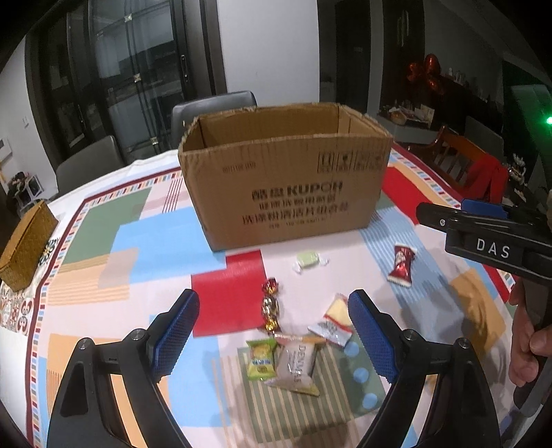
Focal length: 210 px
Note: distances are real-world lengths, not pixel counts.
The straight-line distance between the point at (93, 276) and the point at (115, 117) is 1463 mm.
Of the point at (255, 335) and the point at (93, 276), the one farther from the camera is the point at (93, 276).
Between the point at (115, 117) and the point at (184, 241), the more distant from the lens is the point at (115, 117).
Between the point at (131, 302) and the point at (362, 64), the one more in the foreground is the point at (131, 302).
The vector from the point at (131, 302) to the point at (405, 248) has a length of 386 mm.
